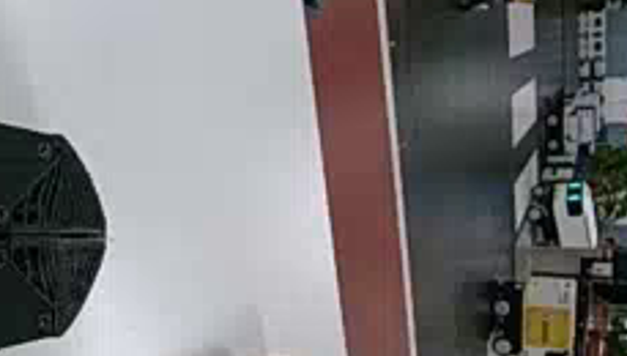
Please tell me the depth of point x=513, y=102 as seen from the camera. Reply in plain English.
The camera sees point x=513, y=102 at a depth of 6.40 metres.
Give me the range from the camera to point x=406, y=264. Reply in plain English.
From the lens, point x=406, y=264 is about 3.32 metres away.
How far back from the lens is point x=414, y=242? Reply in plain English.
Point x=414, y=242 sits 3.45 metres from the camera.
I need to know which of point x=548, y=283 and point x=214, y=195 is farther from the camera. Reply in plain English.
Comparing how far point x=548, y=283 and point x=214, y=195 are from the camera, the farther is point x=548, y=283.
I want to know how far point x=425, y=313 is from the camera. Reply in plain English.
Relative to the camera, point x=425, y=313 sits at a depth of 3.61 metres.
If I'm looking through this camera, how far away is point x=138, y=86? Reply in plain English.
The camera is separated from point x=138, y=86 by 0.29 metres.
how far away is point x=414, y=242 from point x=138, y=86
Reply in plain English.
Point x=138, y=86 and point x=414, y=242 sit about 3.25 metres from each other.
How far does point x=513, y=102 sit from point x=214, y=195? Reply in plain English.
The distance from point x=214, y=195 to point x=513, y=102 is 6.48 metres.
